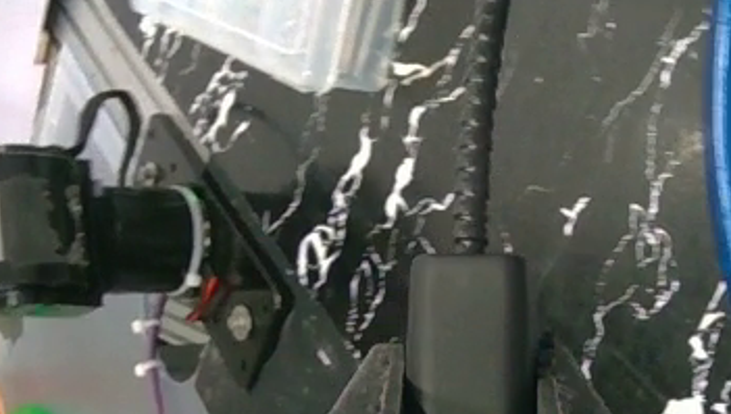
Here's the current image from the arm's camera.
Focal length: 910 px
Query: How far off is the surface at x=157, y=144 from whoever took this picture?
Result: 602 millimeters
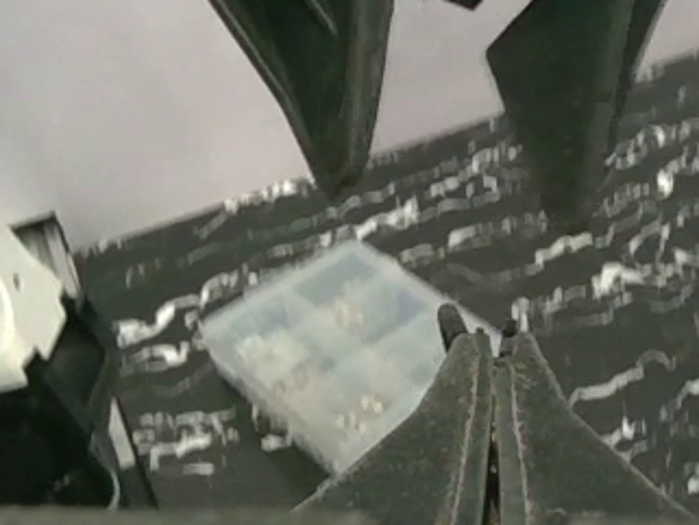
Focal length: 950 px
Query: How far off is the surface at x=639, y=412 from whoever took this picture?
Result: 596 millimeters
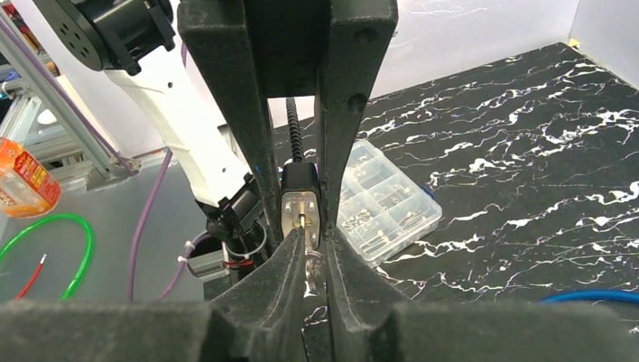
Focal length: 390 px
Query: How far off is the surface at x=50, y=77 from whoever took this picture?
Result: 641 millimeters
